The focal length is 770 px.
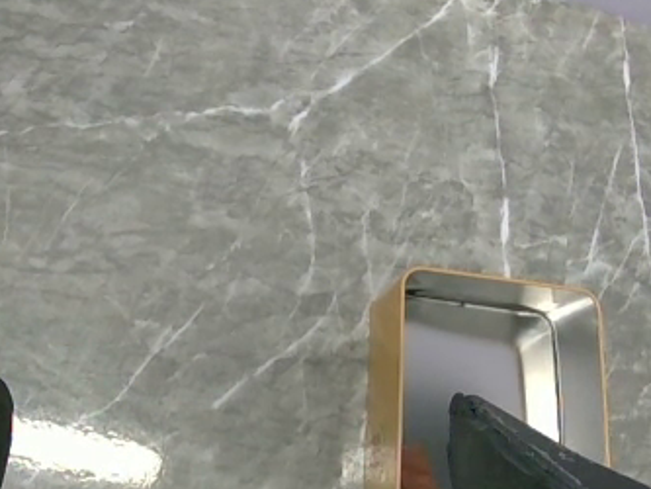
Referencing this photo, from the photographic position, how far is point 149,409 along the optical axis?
1.294ft

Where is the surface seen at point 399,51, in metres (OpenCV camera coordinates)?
(0.047, -0.125, 0.519)

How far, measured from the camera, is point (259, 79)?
1.589ft

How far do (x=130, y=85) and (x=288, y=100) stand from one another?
3.82 inches

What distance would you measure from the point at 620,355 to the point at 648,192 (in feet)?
0.384

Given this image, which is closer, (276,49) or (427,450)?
(427,450)

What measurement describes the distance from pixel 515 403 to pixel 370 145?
17.9 cm

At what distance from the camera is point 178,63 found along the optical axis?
474 mm

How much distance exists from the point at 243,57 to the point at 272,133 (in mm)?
55

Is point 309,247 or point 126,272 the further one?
point 309,247

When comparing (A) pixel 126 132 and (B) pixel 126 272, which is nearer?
(B) pixel 126 272

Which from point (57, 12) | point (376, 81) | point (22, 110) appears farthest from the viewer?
point (376, 81)

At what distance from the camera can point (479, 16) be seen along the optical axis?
546 millimetres

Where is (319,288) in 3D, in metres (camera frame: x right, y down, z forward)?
(-0.004, 0.026, 0.445)

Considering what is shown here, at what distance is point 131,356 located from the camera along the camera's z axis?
0.402 m

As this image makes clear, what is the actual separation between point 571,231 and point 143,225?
10.57 inches

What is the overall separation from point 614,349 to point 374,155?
0.189 meters

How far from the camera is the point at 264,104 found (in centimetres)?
47.9

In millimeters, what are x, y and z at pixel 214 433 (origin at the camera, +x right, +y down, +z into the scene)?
(-60, 101, 399)

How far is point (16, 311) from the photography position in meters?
0.395

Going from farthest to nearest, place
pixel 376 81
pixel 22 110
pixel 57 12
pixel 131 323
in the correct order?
1. pixel 376 81
2. pixel 57 12
3. pixel 22 110
4. pixel 131 323

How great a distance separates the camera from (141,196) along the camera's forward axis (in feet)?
1.433

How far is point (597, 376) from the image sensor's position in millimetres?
420
